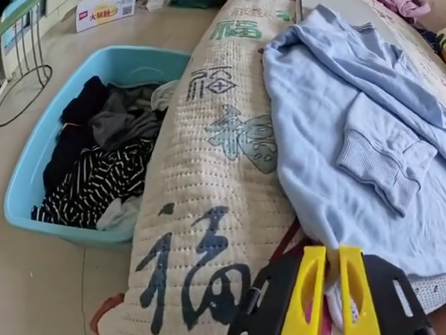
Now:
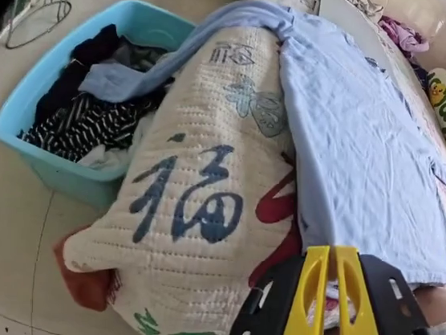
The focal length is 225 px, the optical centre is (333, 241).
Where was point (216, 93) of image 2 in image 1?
[198, 140]
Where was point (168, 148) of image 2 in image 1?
[161, 223]
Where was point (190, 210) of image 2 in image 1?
[196, 295]
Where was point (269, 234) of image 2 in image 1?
hidden
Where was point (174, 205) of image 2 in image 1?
[179, 293]
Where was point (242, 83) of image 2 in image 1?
[226, 117]
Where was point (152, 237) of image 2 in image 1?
[168, 328]
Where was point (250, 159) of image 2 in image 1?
[251, 213]
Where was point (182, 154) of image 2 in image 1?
[175, 229]
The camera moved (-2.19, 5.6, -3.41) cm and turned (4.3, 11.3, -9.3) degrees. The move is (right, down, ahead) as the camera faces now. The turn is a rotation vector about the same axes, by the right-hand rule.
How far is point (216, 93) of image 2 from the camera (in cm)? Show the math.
In image 1: (198, 140)
Lens distortion: too large to triangulate
Depth by eye ≈ 20.3 cm
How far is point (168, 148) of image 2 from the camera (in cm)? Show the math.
In image 1: (161, 223)
Lens distortion: too large to triangulate
Depth by eye ≈ 16.5 cm
